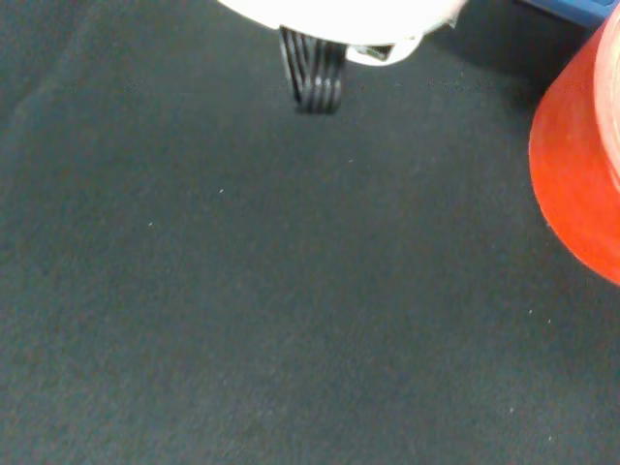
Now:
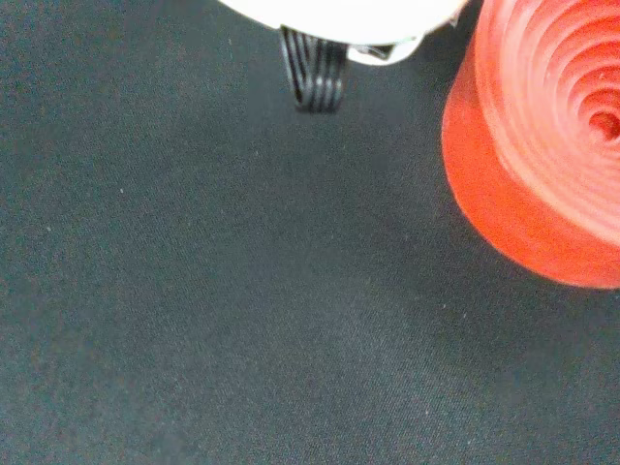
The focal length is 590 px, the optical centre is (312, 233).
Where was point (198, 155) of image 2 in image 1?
[295, 156]
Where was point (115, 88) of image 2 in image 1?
[217, 87]
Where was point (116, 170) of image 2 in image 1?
[217, 167]
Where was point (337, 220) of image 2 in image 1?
[428, 225]
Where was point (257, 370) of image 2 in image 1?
[351, 364]
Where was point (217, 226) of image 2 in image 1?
[313, 225]
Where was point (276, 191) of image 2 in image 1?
[370, 194]
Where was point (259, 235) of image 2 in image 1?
[353, 236]
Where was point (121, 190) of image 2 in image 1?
[222, 186]
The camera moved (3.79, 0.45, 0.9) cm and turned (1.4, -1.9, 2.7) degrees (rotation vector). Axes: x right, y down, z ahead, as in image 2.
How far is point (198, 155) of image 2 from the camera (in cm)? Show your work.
Same point in image 1: (295, 156)
Lens distortion: small
Corrected for the turn = (295, 156) rotated by (-1.4, 1.9, -2.7) degrees = (311, 171)
Disparity in x = 311 − 198 = 113 px
Pixels from centre = 311 − 312 = -1 px
Depth = (focal length × move right − pixels from centre × move ahead) / disparity = (590 × 3.79 − (-1) × 0.9) / 113 = (2236.1 − (-0.9)) / 113 = 2237 / 113 = 19.8 cm
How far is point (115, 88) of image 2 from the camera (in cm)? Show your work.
Same point in image 1: (217, 87)
Lens distortion: small
Corrected for the turn = (217, 87) rotated by (-1.4, 1.9, -2.7) degrees = (231, 107)
Disparity in x = 231 − 115 = 116 px
Pixels from centre = 231 − 312 = -81 px
Depth = (focal length × move right − pixels from centre × move ahead) / disparity = (590 × 3.79 − (-81) × 0.9) / 116 = (2236.1 − (-72.9)) / 116 = 2309 / 116 = 19.9 cm
